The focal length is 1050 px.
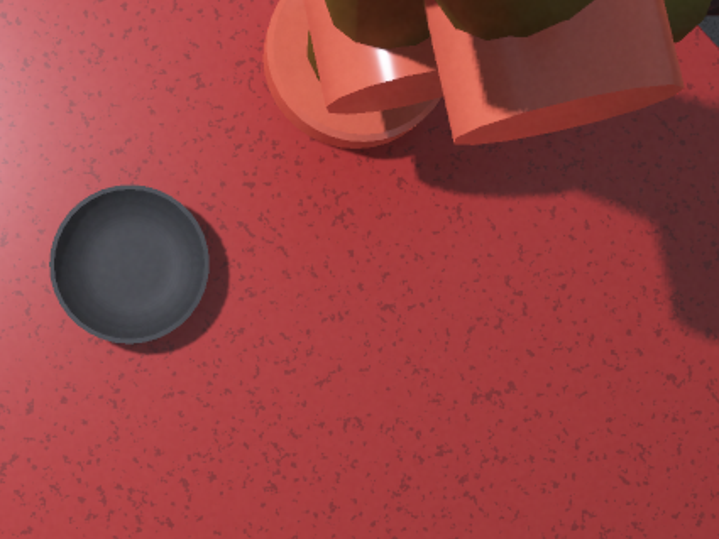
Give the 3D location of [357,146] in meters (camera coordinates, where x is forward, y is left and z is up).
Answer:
(0.702, 0.001, 0.082)

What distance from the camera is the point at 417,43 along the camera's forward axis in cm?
54.5

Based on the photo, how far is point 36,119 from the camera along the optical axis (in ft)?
2.230

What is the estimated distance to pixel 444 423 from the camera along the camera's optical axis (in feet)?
2.348

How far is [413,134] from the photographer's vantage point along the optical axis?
0.723 m

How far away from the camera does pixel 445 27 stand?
0.436 meters

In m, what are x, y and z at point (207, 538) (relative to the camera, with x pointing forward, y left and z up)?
(0.685, 0.099, -0.175)

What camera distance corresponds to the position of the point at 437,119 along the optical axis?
72.7 centimetres

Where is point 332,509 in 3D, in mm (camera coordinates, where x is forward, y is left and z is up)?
(700, 19, -157)

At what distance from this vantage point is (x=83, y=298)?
670 mm

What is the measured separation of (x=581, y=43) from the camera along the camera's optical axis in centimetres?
40.7

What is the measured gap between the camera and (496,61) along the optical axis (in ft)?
1.370
